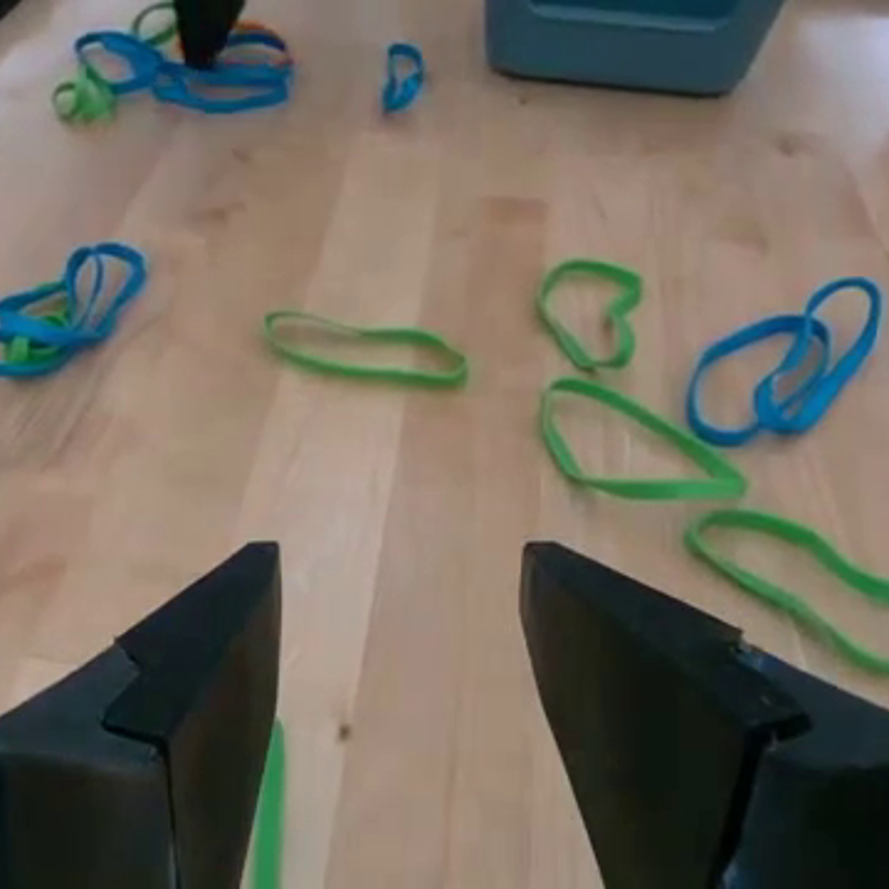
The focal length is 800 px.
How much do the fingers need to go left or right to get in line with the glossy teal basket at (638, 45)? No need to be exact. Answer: For the glossy teal basket at (638, 45): 0.14 meters right.
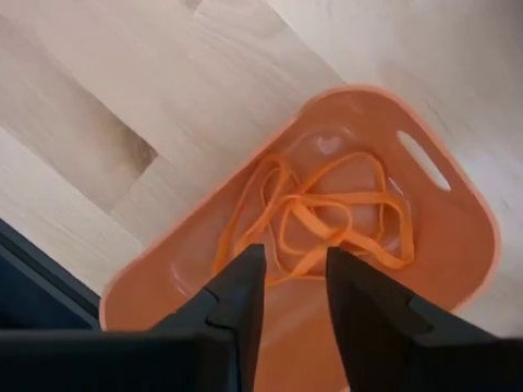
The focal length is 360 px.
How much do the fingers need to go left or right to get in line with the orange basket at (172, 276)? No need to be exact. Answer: For the orange basket at (172, 276): 0.06 meters left.
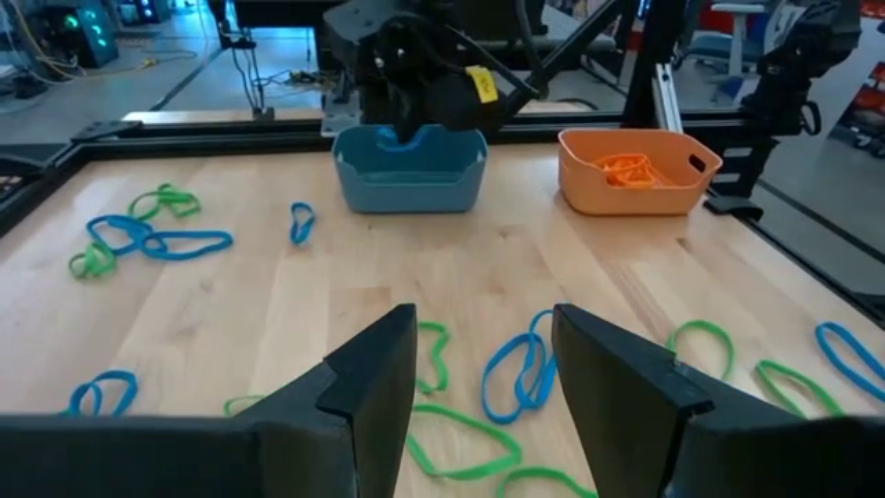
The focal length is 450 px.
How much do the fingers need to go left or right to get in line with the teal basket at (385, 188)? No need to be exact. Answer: For the teal basket at (385, 188): 0.07 meters left.
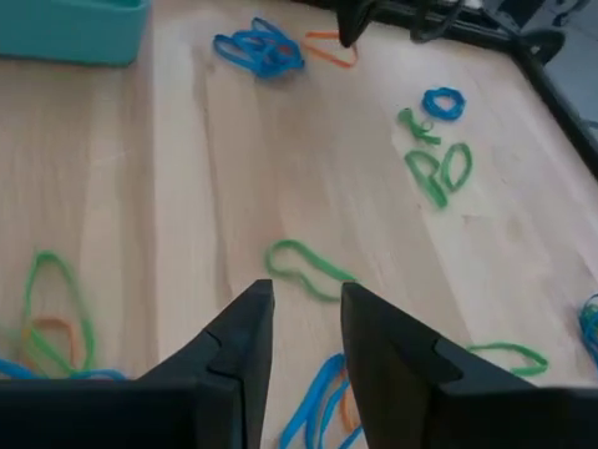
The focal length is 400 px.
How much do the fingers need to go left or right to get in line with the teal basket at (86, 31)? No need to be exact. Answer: For the teal basket at (86, 31): 0.15 meters left.
